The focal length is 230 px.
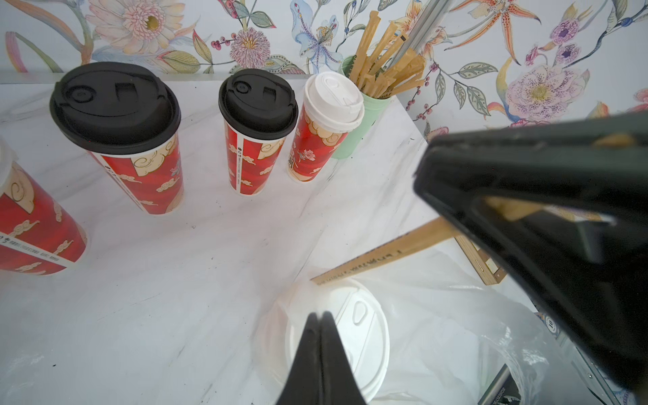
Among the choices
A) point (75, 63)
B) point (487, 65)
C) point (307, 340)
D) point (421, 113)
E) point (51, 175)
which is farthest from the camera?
point (421, 113)

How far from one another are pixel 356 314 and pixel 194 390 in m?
0.225

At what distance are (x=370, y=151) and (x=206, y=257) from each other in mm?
399

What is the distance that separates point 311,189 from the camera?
43.6cm

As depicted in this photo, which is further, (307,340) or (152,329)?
(152,329)

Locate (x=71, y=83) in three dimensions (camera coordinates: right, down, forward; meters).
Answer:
(-0.197, -0.084, 0.179)

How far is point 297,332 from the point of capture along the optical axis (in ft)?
0.571

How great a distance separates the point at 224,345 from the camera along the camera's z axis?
0.289 metres

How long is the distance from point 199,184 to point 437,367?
0.478 m

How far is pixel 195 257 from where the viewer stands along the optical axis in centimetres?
31.8

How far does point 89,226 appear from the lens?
0.290 meters

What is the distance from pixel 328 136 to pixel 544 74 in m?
0.520

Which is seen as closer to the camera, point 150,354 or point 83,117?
point 83,117

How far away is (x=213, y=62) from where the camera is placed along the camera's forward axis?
1.587 feet

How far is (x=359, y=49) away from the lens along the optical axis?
380 mm

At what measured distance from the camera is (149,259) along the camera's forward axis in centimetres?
29.9

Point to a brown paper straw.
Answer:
[379, 255]

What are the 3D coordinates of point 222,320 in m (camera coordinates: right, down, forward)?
(-0.129, 0.152, 0.299)

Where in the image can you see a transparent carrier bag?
[455,316]
